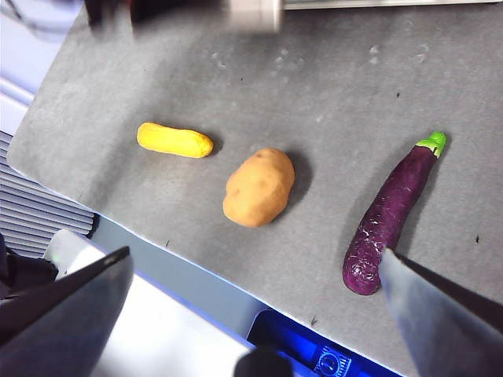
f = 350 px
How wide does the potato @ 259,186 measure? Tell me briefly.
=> Best guess: 6.6 centimetres.
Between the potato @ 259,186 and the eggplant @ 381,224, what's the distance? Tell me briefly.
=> Roughly 12.2 centimetres.
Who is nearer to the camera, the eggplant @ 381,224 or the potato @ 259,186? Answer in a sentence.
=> The closer one is the eggplant.
